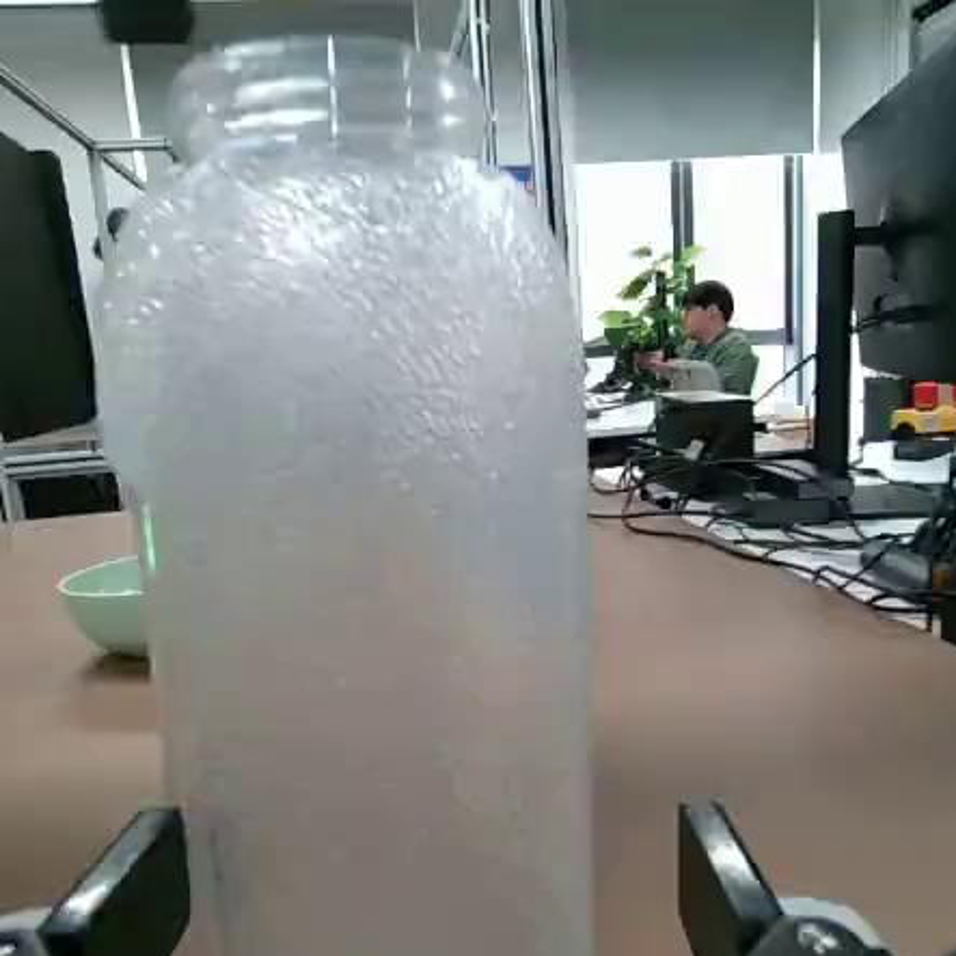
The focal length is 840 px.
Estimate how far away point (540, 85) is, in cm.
121.1
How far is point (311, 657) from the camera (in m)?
0.133
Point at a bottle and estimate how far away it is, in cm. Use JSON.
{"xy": [342, 376], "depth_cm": 12.6}
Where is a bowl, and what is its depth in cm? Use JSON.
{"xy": [111, 613], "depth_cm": 56.0}
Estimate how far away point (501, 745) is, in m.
0.142
